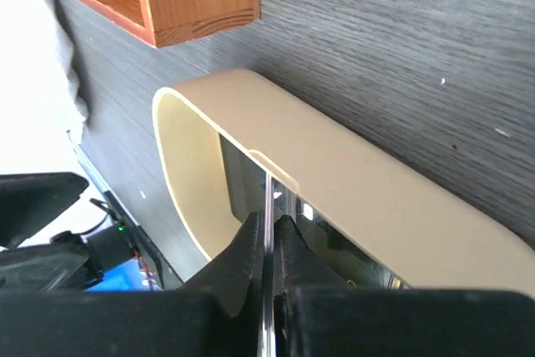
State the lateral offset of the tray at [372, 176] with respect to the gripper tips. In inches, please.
1.3 in right
